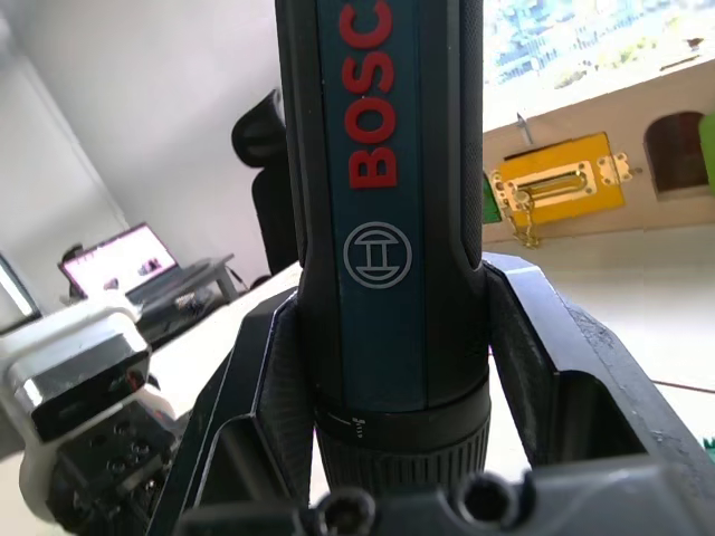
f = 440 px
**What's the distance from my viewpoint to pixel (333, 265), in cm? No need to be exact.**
Its depth is about 7 cm.

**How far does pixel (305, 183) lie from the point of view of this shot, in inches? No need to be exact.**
Approximately 3 in.

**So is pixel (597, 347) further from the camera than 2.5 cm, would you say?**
yes

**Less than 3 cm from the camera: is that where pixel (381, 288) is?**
no

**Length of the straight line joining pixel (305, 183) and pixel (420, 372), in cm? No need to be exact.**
Approximately 4 cm.

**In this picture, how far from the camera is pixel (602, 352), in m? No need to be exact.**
Depth: 0.06 m.

